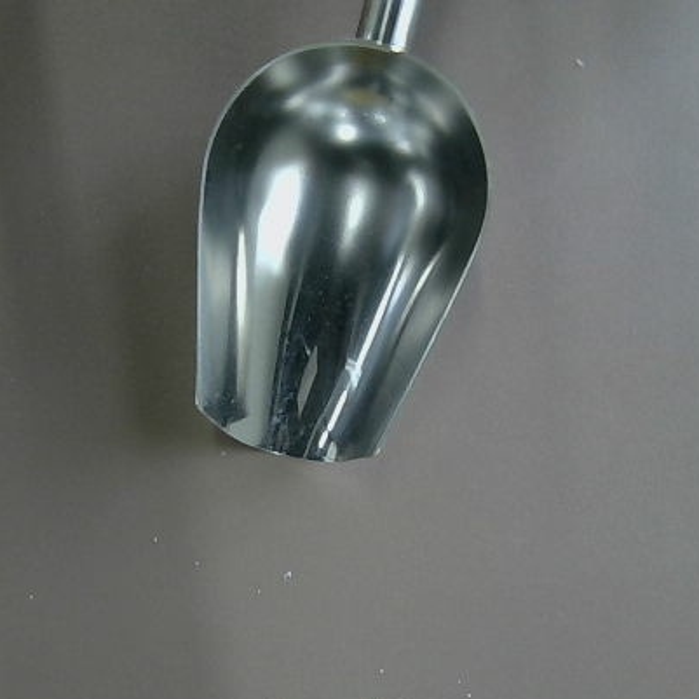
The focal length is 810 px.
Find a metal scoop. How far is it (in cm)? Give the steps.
Pixel: (332, 264)
Edge pixels: (339, 461), (344, 43)
Size in pixels = √((344 − 339)² + (461 − 43)²) = 418 px
True size ≈ 14.3 cm
Depth = focal length × true size ÷ size in pixels = 810 × 14.3 ÷ 418 = 27.7 cm
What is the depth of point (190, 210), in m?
0.307
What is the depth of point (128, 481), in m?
0.313
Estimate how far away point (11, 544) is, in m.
0.314
